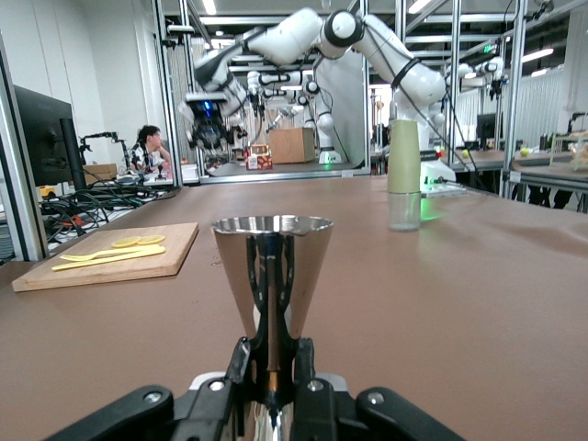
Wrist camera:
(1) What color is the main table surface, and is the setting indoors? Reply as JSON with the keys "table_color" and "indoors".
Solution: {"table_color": "brown", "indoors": true}
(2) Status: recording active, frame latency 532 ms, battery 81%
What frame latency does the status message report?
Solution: 532 ms
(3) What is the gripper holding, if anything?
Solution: A shiny metal cone-shaped cup
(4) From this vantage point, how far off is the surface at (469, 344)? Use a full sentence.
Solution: The camera is separated from the surface at (469, 344) by 34.1 centimeters.
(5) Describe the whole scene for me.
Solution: A black gripper holds a shiny metal cone-shaped cup above a brown table, with a wooden board carrying yellow utensils to the left and a green and clear container further back. Behind the table, white robot arms stand among metal frames in a bright indoor workspace. A person is at the left in the background, near a monitor and a tangle of cables.
